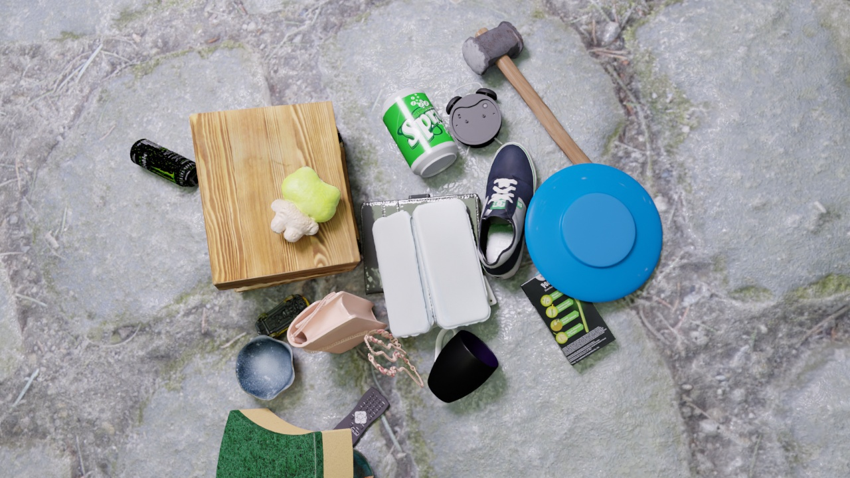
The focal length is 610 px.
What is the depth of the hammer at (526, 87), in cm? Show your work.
Edge pixels: (475, 33), (577, 164)
True size across the view: about 27.7 cm
Apparent size = sqrt((577 - 475)^2 + (164 - 33)^2) = 166 px
Depth = focal length * true size / apparent size = 610 * 27.7 / 166 = 101.8 cm
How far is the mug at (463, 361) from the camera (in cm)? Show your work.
Edge pixels: (485, 343), (434, 394)
True size across the view: about 11.7 cm
Apparent size = sqrt((485 - 434)^2 + (394 - 343)^2) = 72 px
Depth = focal length * true size / apparent size = 610 * 11.7 / 72 = 99.1 cm
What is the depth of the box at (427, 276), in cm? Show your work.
Edge pixels: (419, 204), (449, 329)
True size across the view: about 21.0 cm
Apparent size = sqrt((449 - 419)^2 + (329 - 204)^2) = 129 px
Depth = focal length * true size / apparent size = 610 * 21.0 / 129 = 99.3 cm
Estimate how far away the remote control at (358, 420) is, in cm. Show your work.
Edge pixels: (374, 387), (337, 429)
True size across the view: about 9.5 cm
Apparent size = sqrt((374 - 337)^2 + (429 - 387)^2) = 56 px
Depth = focal length * true size / apparent size = 610 * 9.5 / 56 = 103.5 cm
